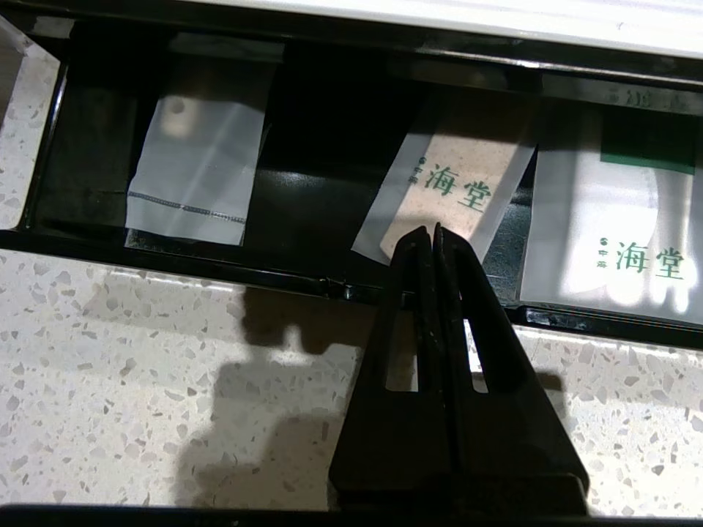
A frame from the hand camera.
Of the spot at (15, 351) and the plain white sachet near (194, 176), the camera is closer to the plain white sachet near (194, 176).
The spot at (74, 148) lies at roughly 0.142 m from the camera.
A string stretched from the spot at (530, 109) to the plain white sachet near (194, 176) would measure 0.104 m.
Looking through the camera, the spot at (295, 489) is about 0.155 m away.
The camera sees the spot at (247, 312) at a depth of 0.167 m.
